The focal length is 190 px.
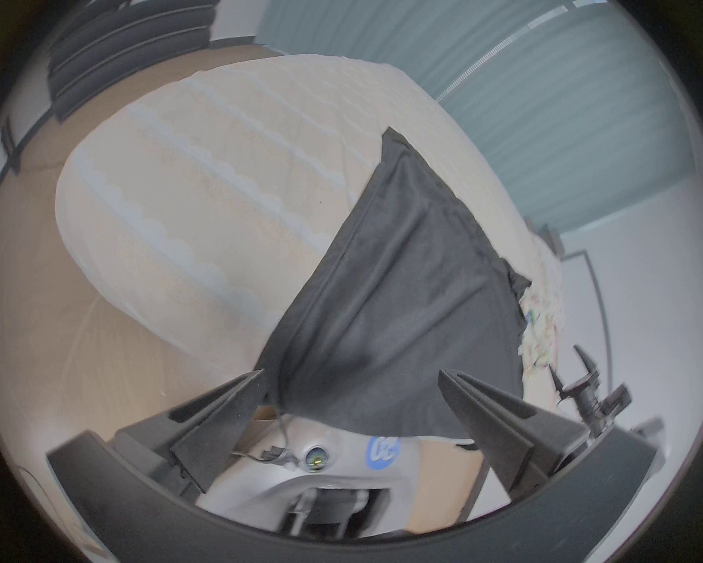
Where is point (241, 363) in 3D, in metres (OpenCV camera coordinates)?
(-0.080, 0.059, 0.120)

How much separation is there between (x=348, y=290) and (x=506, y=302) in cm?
43.9

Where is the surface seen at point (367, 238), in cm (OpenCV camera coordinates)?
(1.6, -4.2, 18.1)

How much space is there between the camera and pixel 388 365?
0.526ft

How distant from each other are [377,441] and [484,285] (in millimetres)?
378

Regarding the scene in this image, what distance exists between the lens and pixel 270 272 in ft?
0.443

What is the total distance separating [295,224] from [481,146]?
1757 millimetres

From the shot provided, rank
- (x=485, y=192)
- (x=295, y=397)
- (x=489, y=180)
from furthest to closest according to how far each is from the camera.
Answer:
(x=489, y=180)
(x=485, y=192)
(x=295, y=397)

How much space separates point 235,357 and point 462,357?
262 millimetres

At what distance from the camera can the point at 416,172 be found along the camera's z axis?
0.271 metres

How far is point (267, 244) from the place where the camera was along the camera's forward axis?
139mm

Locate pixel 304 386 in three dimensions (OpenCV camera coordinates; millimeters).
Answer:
(-35, 78, 128)

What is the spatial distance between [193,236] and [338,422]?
0.178m

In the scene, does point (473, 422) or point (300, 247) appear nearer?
point (473, 422)

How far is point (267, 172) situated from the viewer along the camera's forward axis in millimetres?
152

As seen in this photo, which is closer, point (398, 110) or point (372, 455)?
point (372, 455)

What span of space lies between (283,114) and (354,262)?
210 mm

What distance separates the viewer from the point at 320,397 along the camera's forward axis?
0.430 ft

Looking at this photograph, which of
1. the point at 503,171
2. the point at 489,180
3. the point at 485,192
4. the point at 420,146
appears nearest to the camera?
the point at 420,146

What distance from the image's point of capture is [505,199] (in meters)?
0.859

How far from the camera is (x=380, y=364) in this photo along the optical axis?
0.515ft

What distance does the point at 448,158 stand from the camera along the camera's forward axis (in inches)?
17.23

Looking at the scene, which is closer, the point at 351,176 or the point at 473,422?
the point at 473,422
